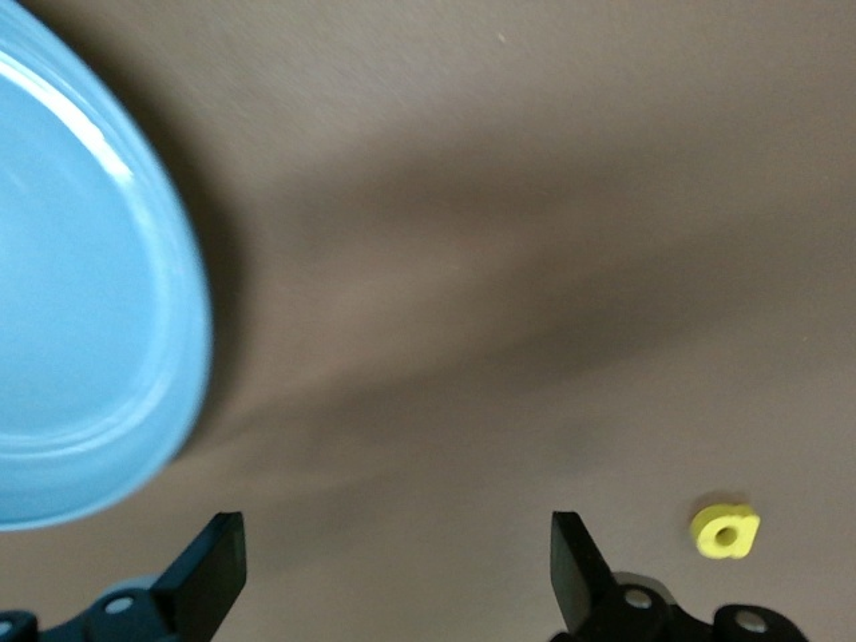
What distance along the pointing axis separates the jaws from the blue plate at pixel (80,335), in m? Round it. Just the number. 0.03
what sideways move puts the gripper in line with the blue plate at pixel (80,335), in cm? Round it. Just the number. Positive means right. -12
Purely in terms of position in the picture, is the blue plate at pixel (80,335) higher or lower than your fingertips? higher
